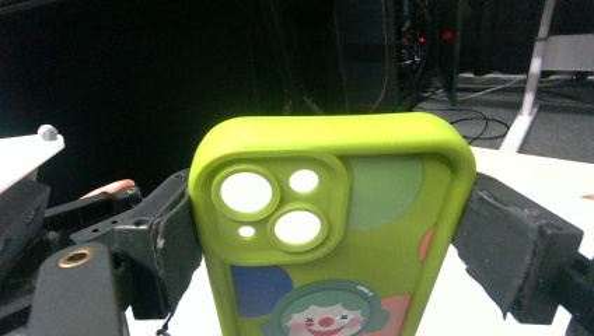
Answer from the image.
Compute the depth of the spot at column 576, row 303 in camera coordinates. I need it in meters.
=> Close to 0.062 meters.
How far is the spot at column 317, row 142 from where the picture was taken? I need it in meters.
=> Looks like 0.071 meters.
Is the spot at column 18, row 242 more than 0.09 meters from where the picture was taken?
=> Yes
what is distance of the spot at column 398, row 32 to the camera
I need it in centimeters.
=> 175.2 centimeters from the camera.
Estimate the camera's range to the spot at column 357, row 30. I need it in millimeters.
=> It's roughly 1434 millimeters from the lens.
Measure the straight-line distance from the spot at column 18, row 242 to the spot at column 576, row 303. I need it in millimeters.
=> They're about 204 millimeters apart.
